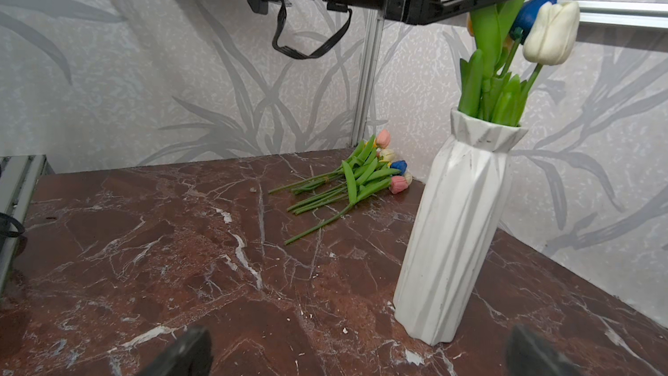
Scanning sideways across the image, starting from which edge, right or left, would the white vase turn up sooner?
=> Right.
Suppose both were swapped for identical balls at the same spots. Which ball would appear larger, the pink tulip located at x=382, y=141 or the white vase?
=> The white vase.
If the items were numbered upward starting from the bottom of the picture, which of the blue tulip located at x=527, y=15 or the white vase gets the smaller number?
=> The white vase.
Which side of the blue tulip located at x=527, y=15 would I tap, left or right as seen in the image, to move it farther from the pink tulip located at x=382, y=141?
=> Left.
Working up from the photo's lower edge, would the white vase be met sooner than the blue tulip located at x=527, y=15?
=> Yes.
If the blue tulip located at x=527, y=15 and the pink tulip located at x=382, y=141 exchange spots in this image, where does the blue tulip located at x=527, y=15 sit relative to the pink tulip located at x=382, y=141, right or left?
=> Left.
